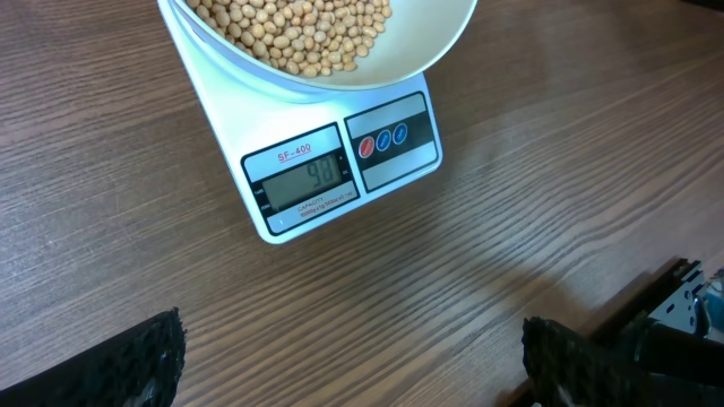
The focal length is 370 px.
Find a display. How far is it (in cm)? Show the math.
Pixel: (295, 185)
Endpoints: (268, 197), (337, 168)
Size in the image = √((337 − 268)² + (197 − 168)²) = 75 px
True size ≈ 5.0 cm
Depth = focal length × true size / size in the image = 370 × 5.0 / 75 = 24.7 cm
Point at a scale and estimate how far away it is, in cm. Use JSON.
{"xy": [320, 154], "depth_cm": 24.4}
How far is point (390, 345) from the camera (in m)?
0.298
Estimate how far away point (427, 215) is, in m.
0.305
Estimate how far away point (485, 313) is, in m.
0.338
